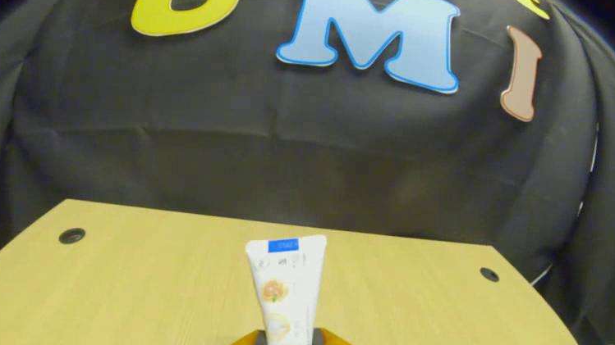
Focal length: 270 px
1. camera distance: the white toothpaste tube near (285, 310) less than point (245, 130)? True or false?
True.
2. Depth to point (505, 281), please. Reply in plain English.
Estimated at 16.8 inches.
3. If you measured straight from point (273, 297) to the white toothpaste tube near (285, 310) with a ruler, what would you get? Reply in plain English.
roughly 0.4 inches
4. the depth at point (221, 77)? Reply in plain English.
Somewhere near 19.8 inches.
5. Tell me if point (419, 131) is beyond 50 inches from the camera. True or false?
False.
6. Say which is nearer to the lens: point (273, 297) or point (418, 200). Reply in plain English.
Point (273, 297) is closer to the camera.
